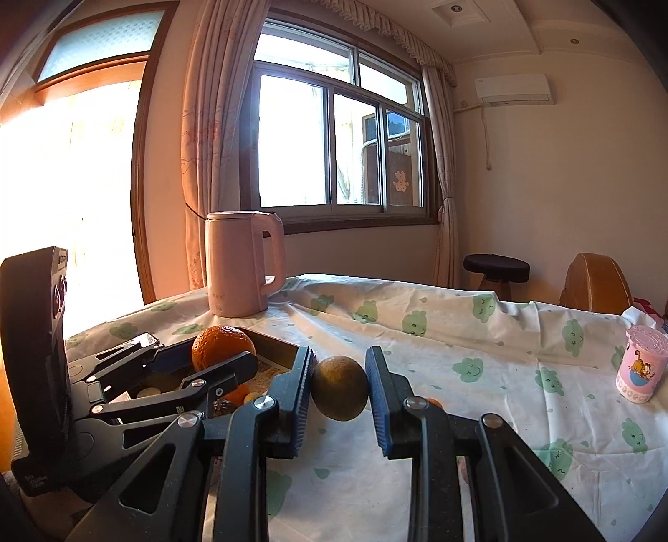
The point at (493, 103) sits 165.3 cm from the camera.
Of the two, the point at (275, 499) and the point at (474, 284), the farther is the point at (474, 284).
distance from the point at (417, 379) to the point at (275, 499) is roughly 21.8 cm
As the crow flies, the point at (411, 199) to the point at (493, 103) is 139.7 cm.
